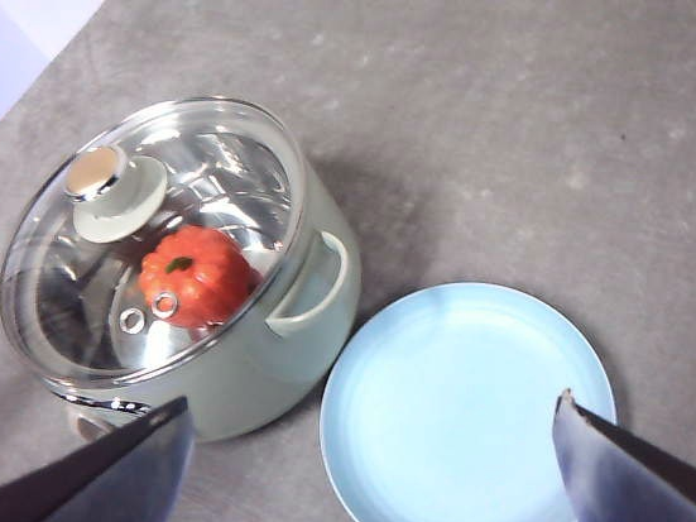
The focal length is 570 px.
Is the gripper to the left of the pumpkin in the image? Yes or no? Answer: No
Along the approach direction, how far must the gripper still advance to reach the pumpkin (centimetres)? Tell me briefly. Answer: That'd be 27.2 cm.
